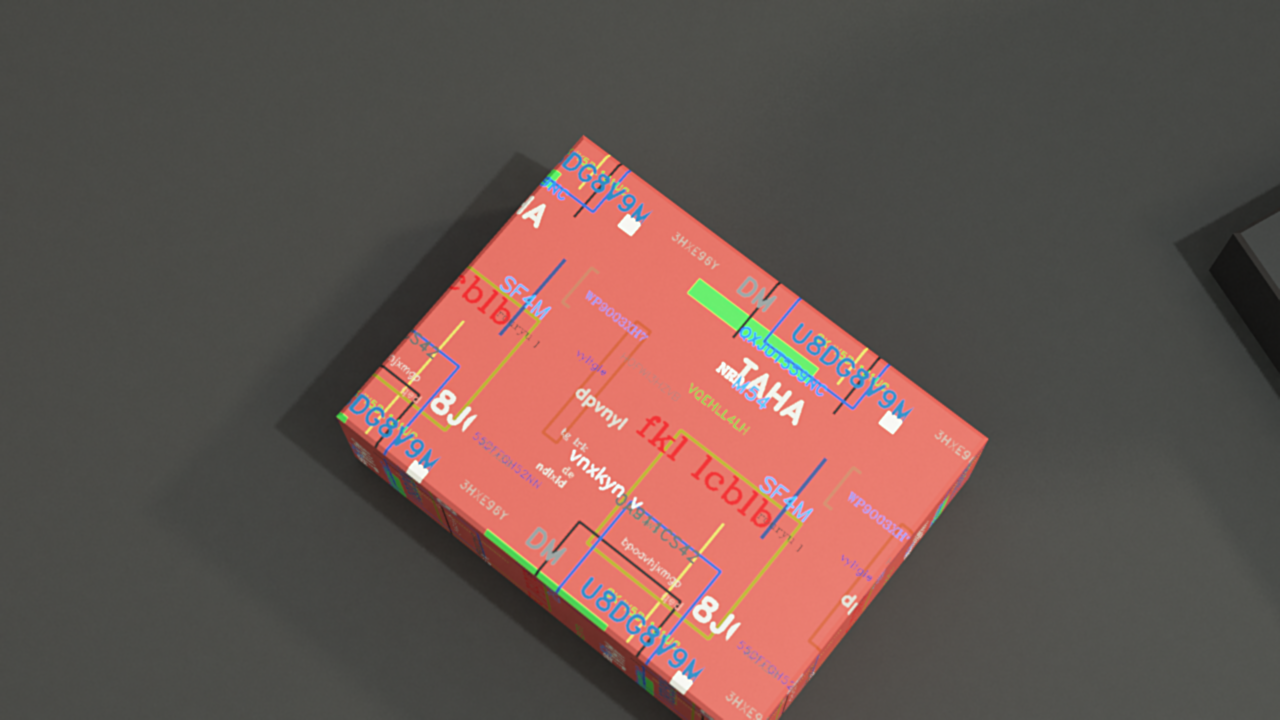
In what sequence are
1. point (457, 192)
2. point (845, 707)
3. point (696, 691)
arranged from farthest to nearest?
point (457, 192), point (845, 707), point (696, 691)

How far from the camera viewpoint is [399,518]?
422 millimetres

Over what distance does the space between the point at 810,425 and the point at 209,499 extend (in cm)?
11.0

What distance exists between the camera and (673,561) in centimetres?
39.0

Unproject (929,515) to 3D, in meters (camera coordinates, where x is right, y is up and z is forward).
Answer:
(0.049, -0.026, 0.397)

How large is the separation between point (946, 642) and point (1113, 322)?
0.07 metres

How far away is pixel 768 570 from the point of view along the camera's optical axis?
0.39 metres

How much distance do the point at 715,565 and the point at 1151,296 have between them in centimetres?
10.2

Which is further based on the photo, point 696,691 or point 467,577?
point 467,577

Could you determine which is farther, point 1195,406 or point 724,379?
point 1195,406

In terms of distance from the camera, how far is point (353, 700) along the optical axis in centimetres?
41.2

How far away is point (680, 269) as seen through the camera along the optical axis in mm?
406

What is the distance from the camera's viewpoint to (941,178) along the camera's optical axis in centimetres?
44.0

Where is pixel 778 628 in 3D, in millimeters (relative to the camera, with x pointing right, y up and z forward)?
(23, -44, 387)

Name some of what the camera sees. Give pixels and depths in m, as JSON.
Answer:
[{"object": "box", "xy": [661, 443], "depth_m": 0.396}]

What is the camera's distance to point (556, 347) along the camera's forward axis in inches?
15.81

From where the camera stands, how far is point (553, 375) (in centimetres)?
40.0

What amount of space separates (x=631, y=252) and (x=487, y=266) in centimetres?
2.5
